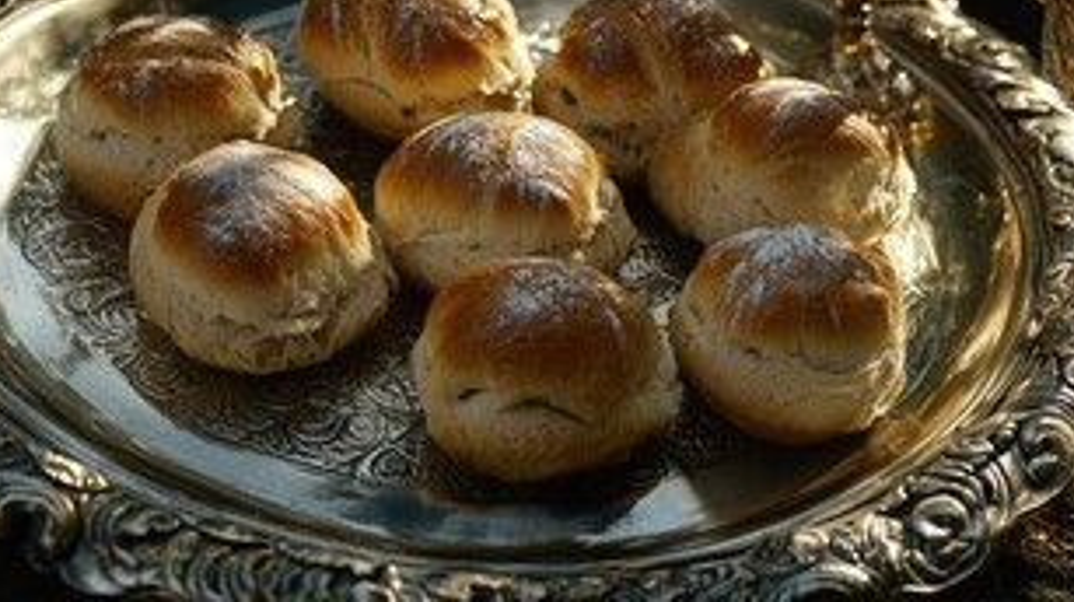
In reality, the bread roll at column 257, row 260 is 57 mm wide.
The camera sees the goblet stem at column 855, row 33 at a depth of 859 mm.
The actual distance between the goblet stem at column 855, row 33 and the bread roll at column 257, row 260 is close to 187 mm.
